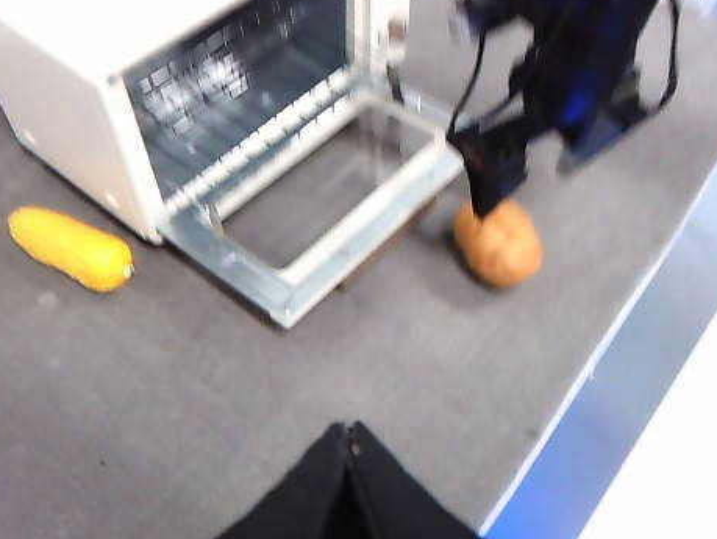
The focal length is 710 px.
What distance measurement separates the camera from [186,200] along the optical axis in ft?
2.08

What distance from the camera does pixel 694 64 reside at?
827mm

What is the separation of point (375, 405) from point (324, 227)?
19.1cm

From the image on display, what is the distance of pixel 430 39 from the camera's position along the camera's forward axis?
2.795 feet

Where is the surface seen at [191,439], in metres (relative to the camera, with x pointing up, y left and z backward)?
(-0.131, 0.129, -0.540)

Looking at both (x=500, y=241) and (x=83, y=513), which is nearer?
(x=83, y=513)

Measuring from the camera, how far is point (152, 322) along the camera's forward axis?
1.987 ft

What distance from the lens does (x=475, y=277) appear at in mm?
640

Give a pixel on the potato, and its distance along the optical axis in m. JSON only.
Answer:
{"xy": [497, 242], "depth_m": 0.607}

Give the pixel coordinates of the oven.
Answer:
(171, 66)

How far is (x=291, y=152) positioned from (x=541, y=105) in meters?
0.27

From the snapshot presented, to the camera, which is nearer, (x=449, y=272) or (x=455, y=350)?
(x=455, y=350)

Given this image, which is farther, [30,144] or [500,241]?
[30,144]

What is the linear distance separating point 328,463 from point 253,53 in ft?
2.45

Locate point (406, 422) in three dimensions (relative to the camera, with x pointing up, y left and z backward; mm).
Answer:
(-120, -38, -552)

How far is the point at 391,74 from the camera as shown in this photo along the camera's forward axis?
74.6 centimetres

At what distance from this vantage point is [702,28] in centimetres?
86.5

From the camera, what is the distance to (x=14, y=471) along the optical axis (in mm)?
523
